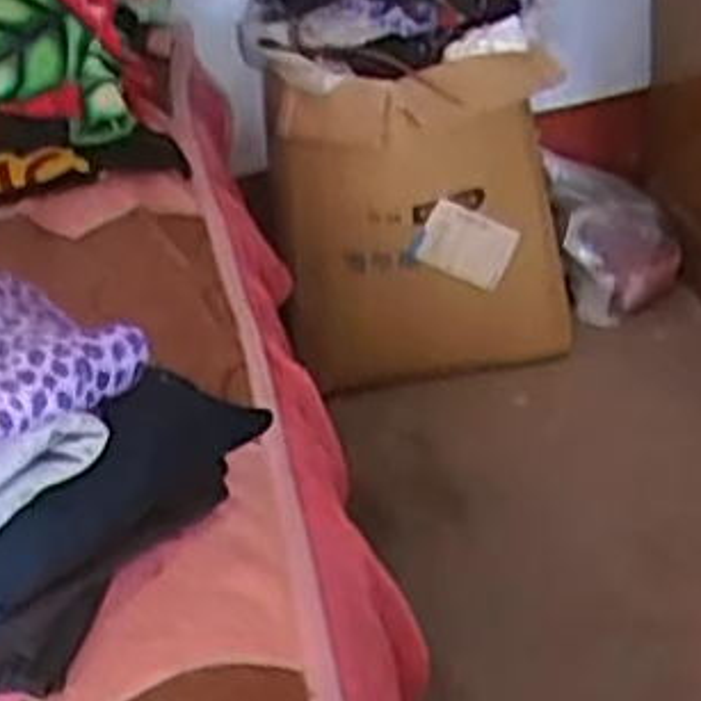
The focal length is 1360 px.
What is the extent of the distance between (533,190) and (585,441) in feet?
0.94

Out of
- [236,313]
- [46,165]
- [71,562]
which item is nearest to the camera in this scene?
[71,562]

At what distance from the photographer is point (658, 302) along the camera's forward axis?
1685mm

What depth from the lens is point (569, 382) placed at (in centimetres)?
156.9

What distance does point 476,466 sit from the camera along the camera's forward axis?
1.49 m

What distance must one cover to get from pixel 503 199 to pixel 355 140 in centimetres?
19.6

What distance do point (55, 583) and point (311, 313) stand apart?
84.6cm

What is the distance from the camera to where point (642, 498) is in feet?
4.65

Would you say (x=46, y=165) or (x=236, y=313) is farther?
(x=46, y=165)

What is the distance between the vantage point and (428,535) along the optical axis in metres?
1.42

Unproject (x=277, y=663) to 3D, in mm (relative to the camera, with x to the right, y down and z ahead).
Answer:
(-42, 179, 766)

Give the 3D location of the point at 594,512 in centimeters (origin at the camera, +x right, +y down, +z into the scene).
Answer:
(25.5, 16.9, 140.9)

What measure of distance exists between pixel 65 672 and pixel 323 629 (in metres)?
0.16

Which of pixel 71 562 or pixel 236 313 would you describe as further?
pixel 236 313

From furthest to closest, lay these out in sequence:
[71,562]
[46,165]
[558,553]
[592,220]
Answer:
1. [592,220]
2. [558,553]
3. [46,165]
4. [71,562]

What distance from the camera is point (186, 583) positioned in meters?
0.82

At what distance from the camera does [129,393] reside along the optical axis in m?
0.75

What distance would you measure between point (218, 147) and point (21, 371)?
30.83 inches

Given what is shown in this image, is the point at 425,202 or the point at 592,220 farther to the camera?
the point at 592,220

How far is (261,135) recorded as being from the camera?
5.177ft

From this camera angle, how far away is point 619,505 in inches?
55.69

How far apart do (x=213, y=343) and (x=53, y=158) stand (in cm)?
28.2

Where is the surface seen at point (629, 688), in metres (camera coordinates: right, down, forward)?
(0.247, 0.300, 1.189)
